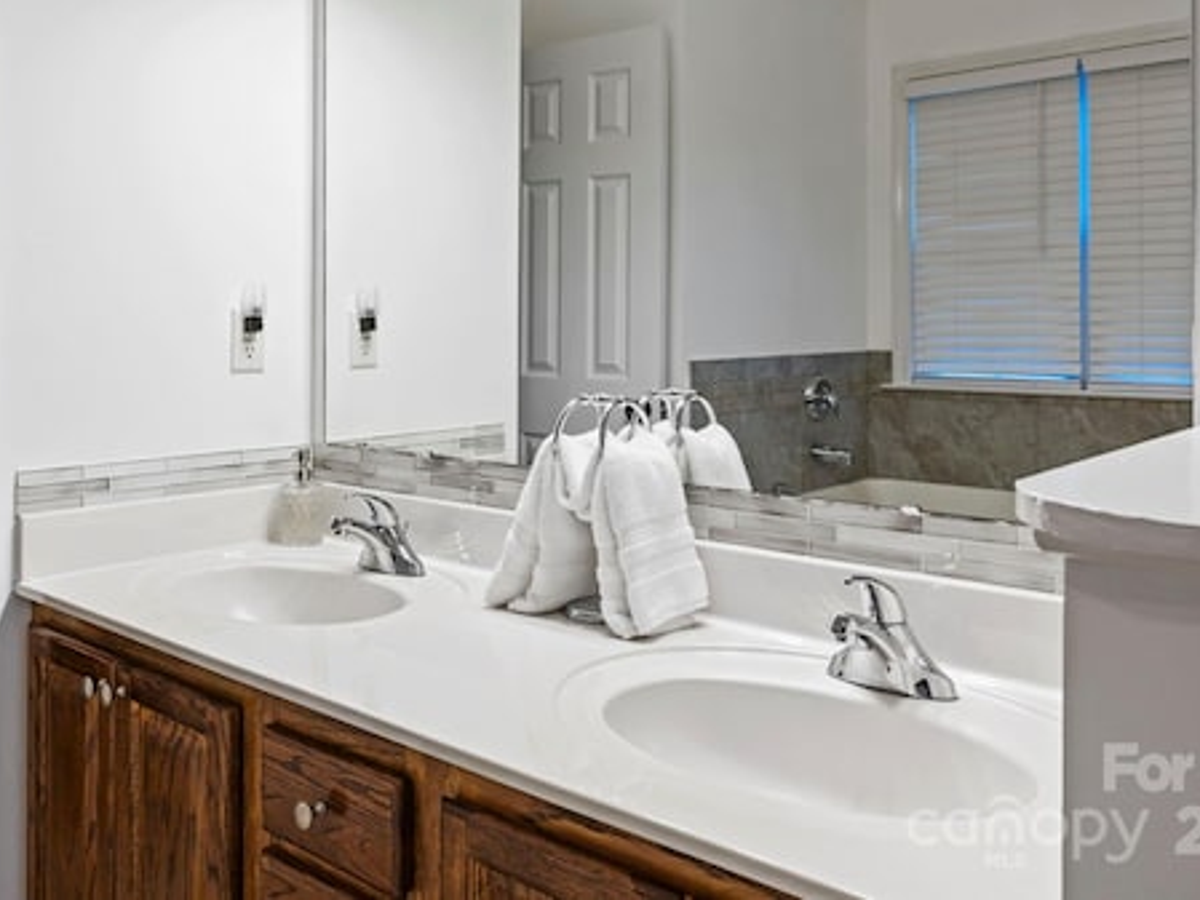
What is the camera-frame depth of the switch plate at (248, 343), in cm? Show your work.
Edges: (249, 306), (247, 374)
True span across the line of sight ≈ 12.2 cm
Span in the image = √((249 − 247)² + (374 − 306)²) = 68 px
Focal length ≈ 1110 px
Depth = focal length × true span ÷ span in the image = 1110 × 12.2 ÷ 68 = 199.1 cm
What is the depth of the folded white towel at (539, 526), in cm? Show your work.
Edges: (547, 436), (546, 613)
True span across the line of sight ≈ 23.7 cm
Span in the image = √((547 − 546)² + (613 − 436)²) = 177 px
Depth = focal length × true span ÷ span in the image = 1110 × 23.7 ÷ 177 = 148.6 cm
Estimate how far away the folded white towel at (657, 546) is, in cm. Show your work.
Edges: (625, 429), (660, 635)
True span across the line of sight ≈ 26.7 cm
Span in the image = √((660 − 625)² + (635 − 429)²) = 209 px
Depth = focal length × true span ÷ span in the image = 1110 × 26.7 ÷ 209 = 141.8 cm
